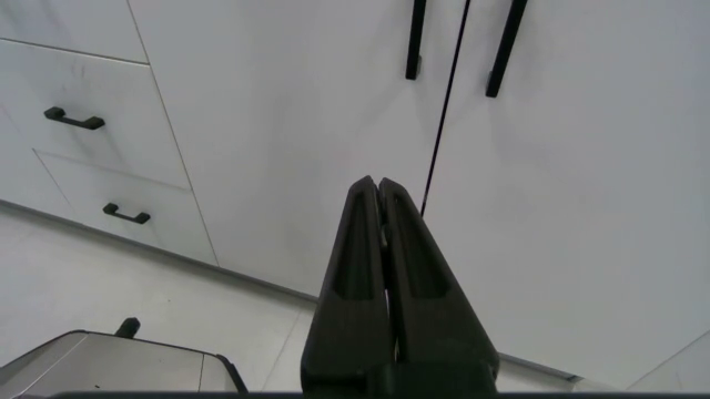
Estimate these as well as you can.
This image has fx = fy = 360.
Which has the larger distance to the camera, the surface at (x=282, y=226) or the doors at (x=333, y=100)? the surface at (x=282, y=226)
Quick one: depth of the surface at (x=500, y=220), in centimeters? 45.2 centimeters
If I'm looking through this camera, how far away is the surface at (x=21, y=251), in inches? 35.5 inches
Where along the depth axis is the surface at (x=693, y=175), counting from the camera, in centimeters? 34.6 centimeters
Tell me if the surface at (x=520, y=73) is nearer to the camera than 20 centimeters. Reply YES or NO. NO
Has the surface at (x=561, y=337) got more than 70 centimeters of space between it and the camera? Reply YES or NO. NO
